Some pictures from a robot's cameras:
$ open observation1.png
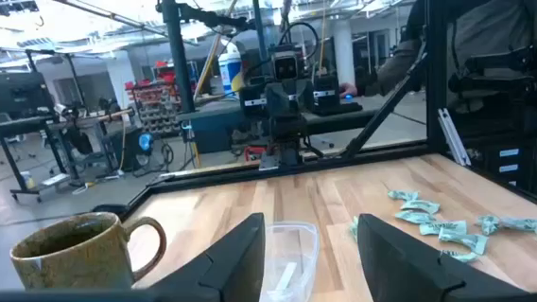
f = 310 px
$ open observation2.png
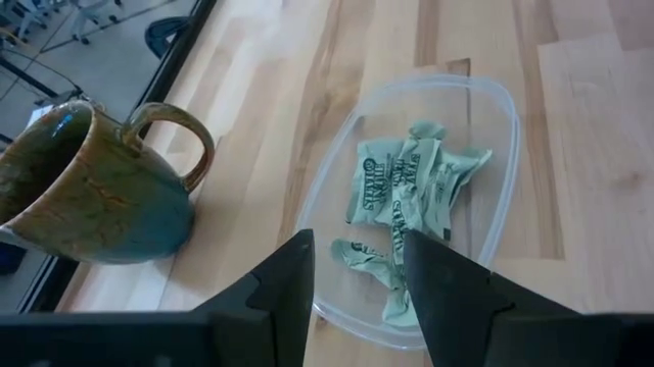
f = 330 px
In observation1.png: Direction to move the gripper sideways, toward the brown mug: left.
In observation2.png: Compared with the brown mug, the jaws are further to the right in the image.
